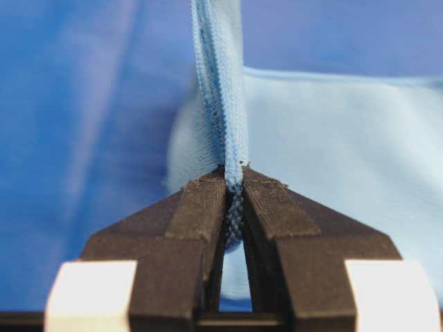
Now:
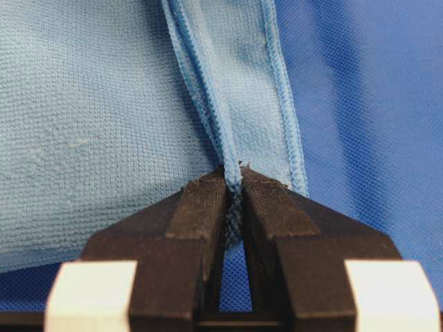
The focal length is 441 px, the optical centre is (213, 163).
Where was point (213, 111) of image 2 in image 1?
moved
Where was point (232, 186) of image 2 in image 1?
moved
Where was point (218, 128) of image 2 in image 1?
moved
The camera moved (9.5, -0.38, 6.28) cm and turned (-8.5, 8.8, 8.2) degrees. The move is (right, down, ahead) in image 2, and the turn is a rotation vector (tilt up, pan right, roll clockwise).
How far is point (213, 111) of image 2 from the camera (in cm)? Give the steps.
Same point in image 1: it moved, so can't triangulate
Depth ≈ 16.5 cm
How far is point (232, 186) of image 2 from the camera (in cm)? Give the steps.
Same point in image 1: it moved, so can't triangulate
Depth ≈ 14.3 cm
